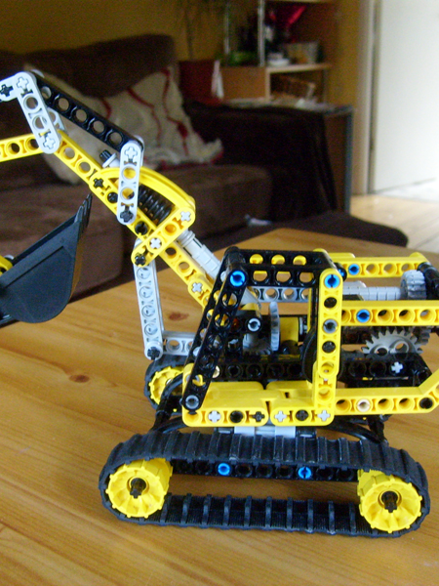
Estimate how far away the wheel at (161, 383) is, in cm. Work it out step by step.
Edge pixels: (183, 366), (153, 406)
Real size ≈ 2.6 cm
Size in pixels = √((183 − 153)² + (406 − 366)²) = 50 px
Focal length ≈ 790 px
Depth = focal length × real size ÷ size in pixels = 790 × 2.6 ÷ 50 = 41.1 cm
